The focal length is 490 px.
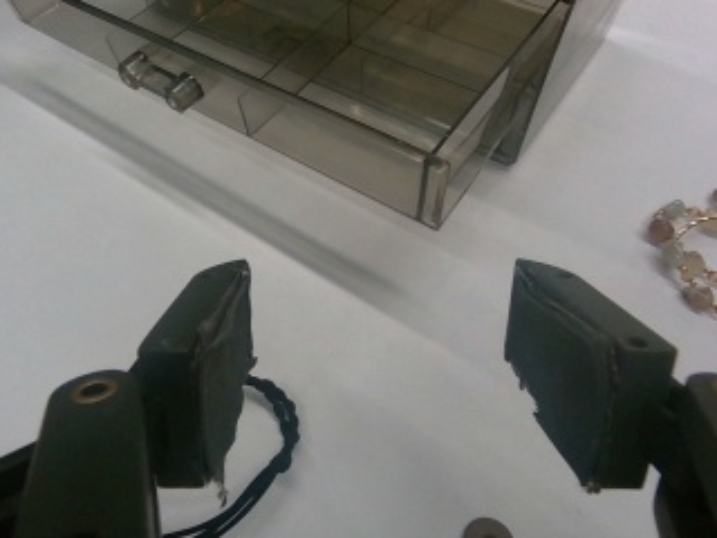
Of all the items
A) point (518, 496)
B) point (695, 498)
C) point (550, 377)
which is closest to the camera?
point (695, 498)

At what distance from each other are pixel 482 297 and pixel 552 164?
8.0 centimetres

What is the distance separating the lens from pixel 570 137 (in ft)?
0.749

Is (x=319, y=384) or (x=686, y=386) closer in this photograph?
(x=686, y=386)

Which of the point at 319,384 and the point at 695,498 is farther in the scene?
the point at 319,384

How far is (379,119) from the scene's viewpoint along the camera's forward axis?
232 millimetres

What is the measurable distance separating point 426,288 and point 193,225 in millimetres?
96

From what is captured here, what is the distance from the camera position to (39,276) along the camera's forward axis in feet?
0.586

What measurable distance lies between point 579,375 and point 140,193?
0.612ft

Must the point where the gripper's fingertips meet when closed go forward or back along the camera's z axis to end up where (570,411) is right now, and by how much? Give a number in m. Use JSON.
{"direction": "back", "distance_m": 0.033}

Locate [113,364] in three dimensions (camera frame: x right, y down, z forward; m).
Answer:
(-0.082, 0.032, 0.160)

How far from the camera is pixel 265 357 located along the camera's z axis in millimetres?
163

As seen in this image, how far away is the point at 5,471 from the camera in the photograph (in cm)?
5.9

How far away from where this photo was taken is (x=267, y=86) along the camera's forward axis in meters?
0.152

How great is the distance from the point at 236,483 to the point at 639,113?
0.242 m

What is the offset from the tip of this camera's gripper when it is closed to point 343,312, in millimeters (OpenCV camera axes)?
(-10, 9, 61)

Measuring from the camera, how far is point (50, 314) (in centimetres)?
17.0

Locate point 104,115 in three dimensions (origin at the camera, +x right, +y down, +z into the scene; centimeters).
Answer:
(-12.5, -7.6, 23.4)

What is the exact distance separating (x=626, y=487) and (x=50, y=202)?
220mm

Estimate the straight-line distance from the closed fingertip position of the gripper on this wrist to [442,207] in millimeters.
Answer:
48

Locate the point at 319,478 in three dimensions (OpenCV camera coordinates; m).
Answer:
(-0.012, 0.061, 0.141)

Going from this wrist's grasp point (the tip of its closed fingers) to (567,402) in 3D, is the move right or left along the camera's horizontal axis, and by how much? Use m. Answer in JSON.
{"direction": "right", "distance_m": 0.029}

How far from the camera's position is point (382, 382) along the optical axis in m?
0.159

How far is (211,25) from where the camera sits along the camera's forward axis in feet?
0.869

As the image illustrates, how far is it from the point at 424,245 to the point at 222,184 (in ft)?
0.295

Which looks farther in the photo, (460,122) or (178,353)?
(460,122)

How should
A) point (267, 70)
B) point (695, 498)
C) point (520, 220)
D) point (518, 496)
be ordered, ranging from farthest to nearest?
point (267, 70), point (520, 220), point (518, 496), point (695, 498)
